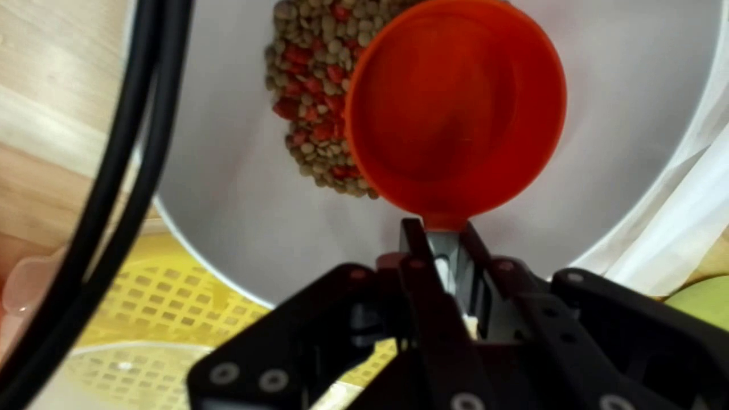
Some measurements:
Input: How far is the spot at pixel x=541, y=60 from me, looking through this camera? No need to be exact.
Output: 15 centimeters, roughly.
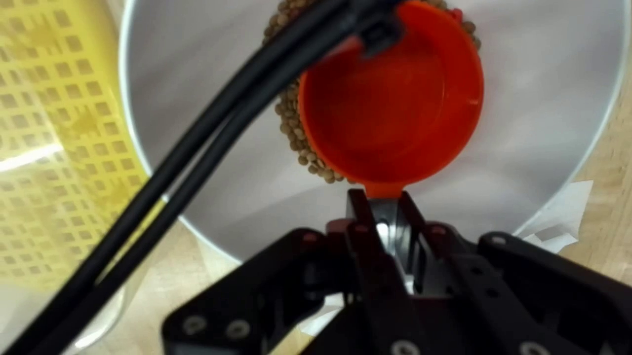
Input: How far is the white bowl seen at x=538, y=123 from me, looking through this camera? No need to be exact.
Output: 16 centimeters, roughly.
